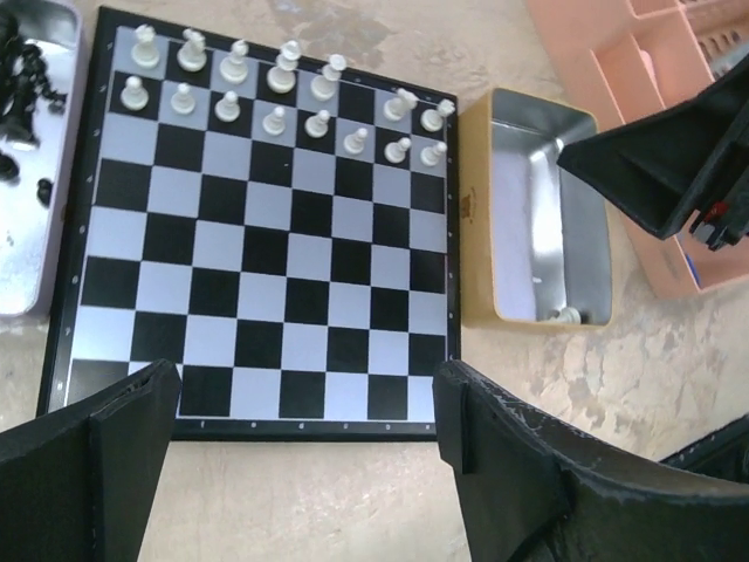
**Question:** gripper to the board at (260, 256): go left or go right?
**Answer:** Left

**Question:** How far to go forward till I'm level with the board? Round it.
**Answer:** ~6 in

